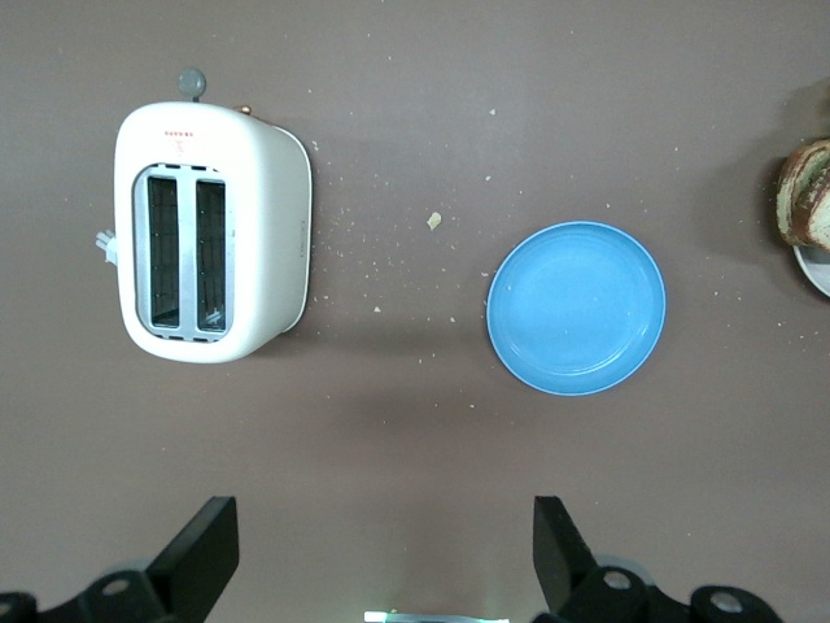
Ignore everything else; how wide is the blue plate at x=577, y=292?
0.196 meters

